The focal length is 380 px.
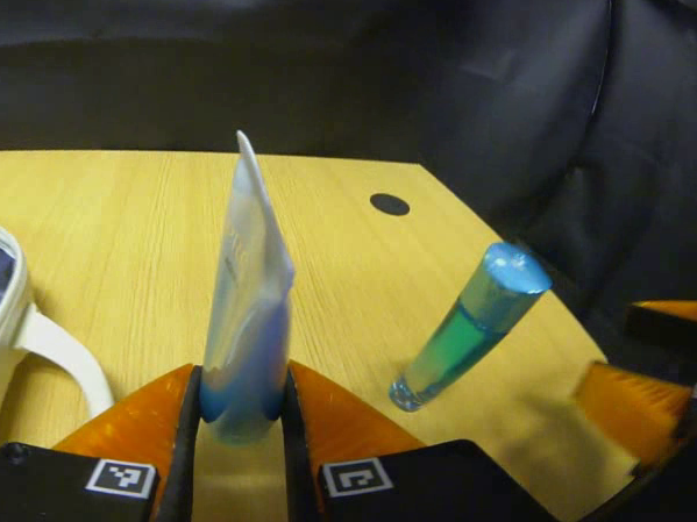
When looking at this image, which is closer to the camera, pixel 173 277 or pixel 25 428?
pixel 25 428

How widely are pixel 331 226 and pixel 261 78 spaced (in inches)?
9.08

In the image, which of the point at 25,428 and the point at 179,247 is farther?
the point at 179,247

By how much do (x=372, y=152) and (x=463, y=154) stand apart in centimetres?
16.9

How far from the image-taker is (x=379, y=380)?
26.1cm

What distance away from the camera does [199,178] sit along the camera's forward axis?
1.315ft

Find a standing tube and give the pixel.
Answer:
(250, 299)

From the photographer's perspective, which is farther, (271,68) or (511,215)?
(511,215)

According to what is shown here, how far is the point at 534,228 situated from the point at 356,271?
47.8 cm

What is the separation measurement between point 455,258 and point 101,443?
0.390 m

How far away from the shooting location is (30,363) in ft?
0.547

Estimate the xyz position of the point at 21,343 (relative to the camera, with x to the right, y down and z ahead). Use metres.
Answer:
(-0.185, 0.067, 0.150)

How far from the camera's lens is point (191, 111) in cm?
39.6

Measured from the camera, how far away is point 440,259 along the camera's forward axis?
1.317 feet

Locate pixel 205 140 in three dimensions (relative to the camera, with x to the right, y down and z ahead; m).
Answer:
(-0.184, -0.181, 0.433)

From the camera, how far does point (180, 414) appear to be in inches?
3.84

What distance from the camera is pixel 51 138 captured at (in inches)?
13.36

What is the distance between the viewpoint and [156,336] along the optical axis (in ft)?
0.743

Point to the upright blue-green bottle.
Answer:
(473, 324)
